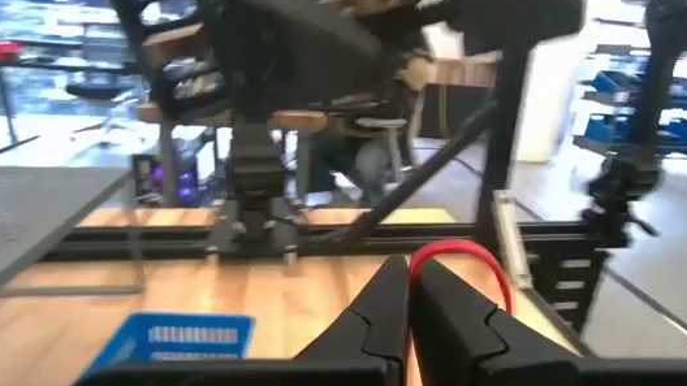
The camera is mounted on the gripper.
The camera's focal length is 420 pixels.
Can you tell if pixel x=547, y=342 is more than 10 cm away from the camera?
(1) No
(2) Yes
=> 1
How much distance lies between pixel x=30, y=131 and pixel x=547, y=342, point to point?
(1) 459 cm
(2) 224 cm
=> 1
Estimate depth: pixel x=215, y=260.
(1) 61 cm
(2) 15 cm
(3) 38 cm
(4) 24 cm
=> 1
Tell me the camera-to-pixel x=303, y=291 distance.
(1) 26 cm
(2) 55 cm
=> 2
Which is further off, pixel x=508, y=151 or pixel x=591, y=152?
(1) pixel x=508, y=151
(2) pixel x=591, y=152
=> 2
